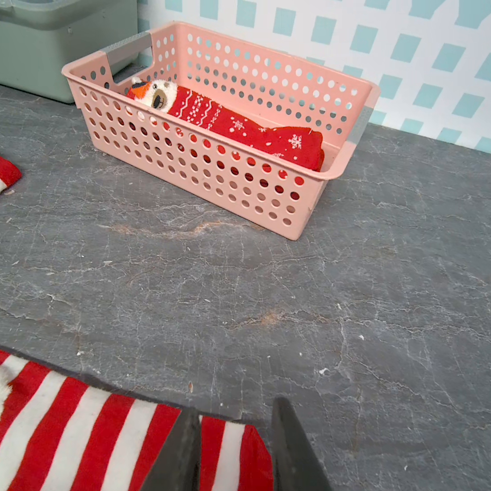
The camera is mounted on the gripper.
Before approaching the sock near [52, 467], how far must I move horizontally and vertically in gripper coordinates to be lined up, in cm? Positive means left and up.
(+10.7, -9.4)

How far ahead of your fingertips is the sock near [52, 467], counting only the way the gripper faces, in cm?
4.4

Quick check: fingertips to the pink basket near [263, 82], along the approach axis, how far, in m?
0.422

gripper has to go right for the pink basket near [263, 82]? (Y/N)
Y

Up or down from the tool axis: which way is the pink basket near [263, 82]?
up

